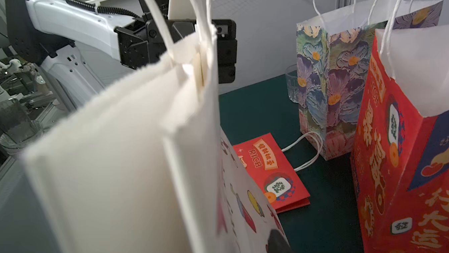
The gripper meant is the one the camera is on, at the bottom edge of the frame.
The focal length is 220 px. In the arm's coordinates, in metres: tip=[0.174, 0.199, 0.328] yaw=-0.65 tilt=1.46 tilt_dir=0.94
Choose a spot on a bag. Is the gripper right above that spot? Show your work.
Bag: at (438, 160)
Going straight down, the gripper lands: below the image
Offset right in the image ≈ 0.208 m
Offset up in the image ≈ 0.117 m
Image right, in the arm's axes = (cos(yaw), sin(yaw)) = (cos(-0.65), sin(-0.65)) = (0.796, -0.605)
Image up, in the arm's axes = (-sin(yaw), cos(yaw)) = (0.605, 0.796)
Move = offset right × image right + offset up × image up = 0.208 × (0.796, -0.605) + 0.117 × (0.605, 0.796) = (0.236, -0.033) m
Target = tip + move = (0.174, 0.199) + (0.236, -0.033) = (0.410, 0.166) m
Length of the move = √(0.236² + (-0.033)²) = 0.238 m
Lined up (within 0.02 m)? 0.238 ≥ 0.02, so no
